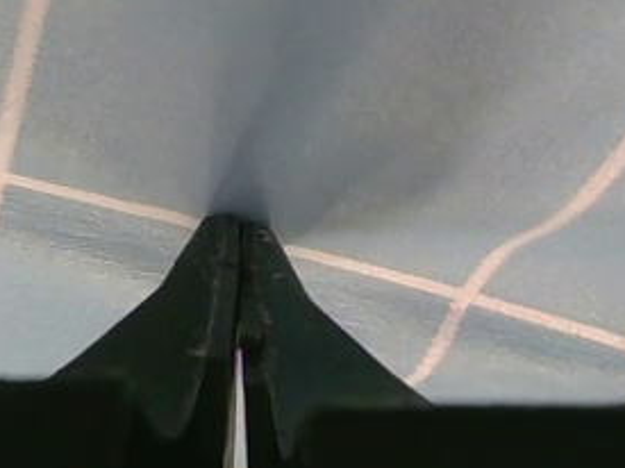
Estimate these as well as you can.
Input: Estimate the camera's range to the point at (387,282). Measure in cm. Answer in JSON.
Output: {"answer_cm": 15.7}
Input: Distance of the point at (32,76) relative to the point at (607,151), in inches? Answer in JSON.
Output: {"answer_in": 3.4}
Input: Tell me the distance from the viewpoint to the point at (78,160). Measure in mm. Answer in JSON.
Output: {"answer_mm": 137}
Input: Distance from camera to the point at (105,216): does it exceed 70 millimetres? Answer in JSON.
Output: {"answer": true}
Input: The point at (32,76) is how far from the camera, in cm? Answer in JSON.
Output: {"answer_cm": 12.5}
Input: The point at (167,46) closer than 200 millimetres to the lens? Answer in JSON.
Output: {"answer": true}
